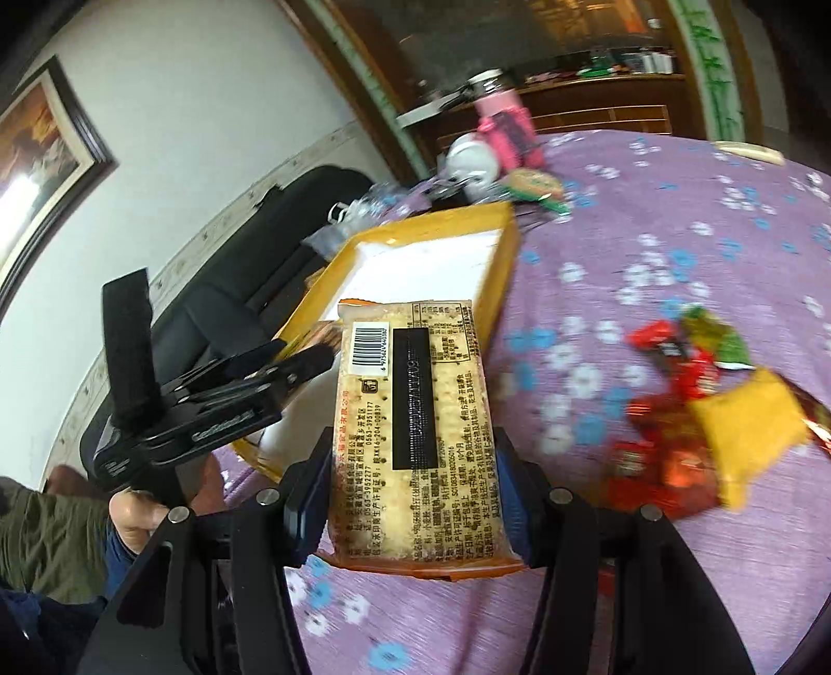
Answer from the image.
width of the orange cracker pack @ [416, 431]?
5.4 centimeters

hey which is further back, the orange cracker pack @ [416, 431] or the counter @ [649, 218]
the counter

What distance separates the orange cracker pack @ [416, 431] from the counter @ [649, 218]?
34.1 centimeters

